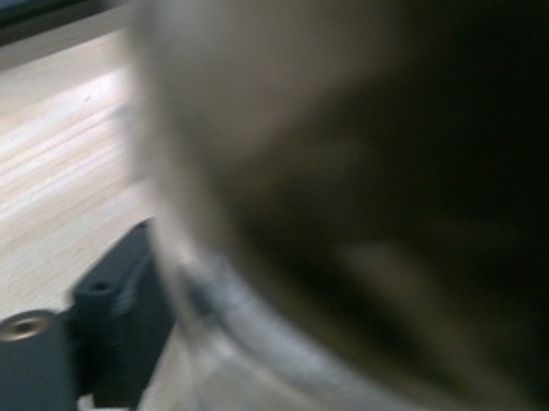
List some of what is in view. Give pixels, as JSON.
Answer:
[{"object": "jar", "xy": [406, 211]}]

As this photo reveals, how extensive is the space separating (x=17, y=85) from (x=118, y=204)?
8.3cm

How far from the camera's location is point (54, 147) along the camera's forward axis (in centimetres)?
15.0

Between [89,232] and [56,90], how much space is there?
0.076 m

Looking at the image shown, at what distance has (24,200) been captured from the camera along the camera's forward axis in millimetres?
135

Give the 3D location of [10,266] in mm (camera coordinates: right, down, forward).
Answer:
(-80, 19, 121)

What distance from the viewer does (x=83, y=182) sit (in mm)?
142

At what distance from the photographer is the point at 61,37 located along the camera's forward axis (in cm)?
19.1

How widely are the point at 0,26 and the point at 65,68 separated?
0.139 feet

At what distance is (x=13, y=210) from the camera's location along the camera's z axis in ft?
0.435

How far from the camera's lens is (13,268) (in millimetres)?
120

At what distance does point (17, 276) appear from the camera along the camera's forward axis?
120 mm

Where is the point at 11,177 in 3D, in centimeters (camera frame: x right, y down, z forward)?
(-9.2, -1.0, 14.0)

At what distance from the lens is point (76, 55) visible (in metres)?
0.184

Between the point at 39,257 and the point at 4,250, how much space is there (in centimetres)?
1.1
